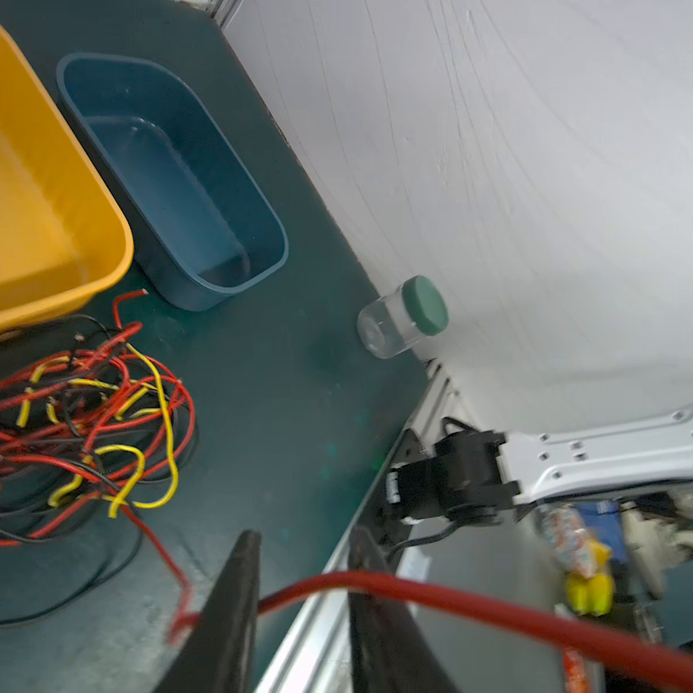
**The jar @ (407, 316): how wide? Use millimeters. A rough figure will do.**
about 75 millimetres

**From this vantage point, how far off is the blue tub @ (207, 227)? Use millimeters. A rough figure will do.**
about 457 millimetres

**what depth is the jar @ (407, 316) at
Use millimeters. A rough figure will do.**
about 532 millimetres

